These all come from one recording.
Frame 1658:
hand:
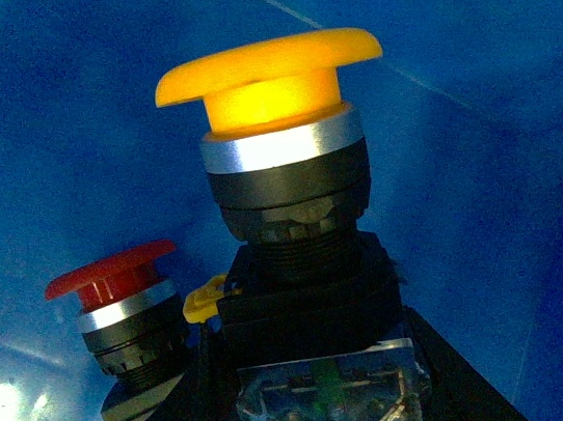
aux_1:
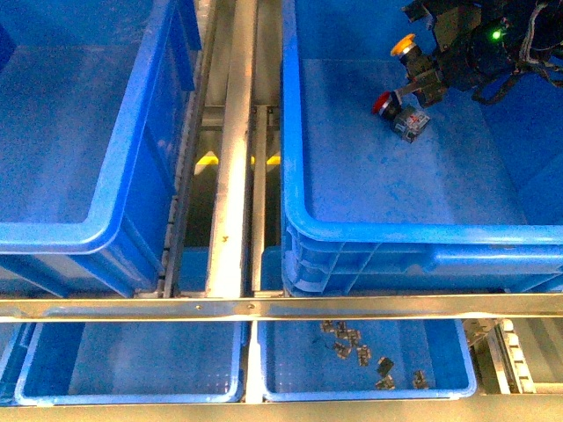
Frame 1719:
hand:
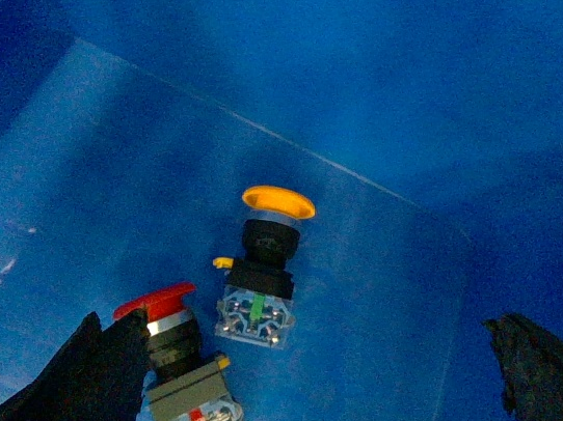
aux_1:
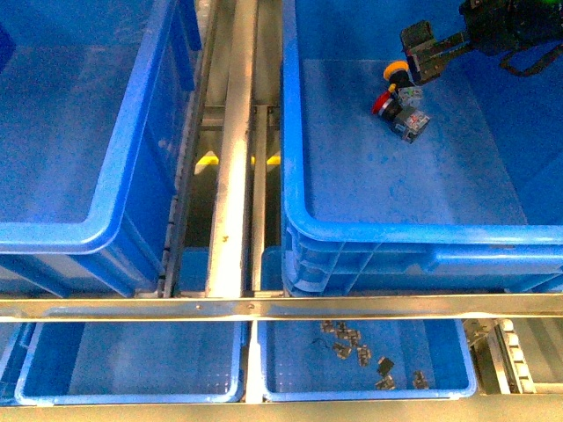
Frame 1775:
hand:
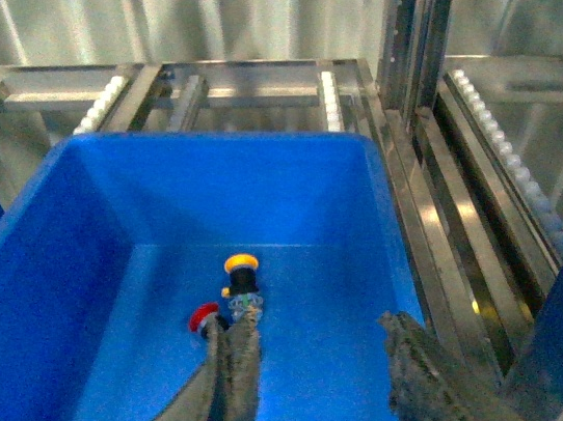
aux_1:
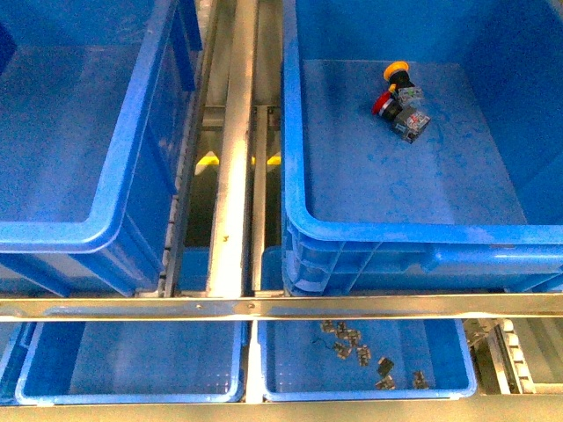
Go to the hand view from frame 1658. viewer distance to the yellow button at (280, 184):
6.9 centimeters
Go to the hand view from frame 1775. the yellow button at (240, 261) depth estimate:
49.7 centimeters
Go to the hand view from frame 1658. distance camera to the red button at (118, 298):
11.9 centimeters
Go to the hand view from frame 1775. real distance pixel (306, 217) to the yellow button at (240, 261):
10.0 centimeters
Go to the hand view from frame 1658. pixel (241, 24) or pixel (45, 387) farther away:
pixel (241, 24)
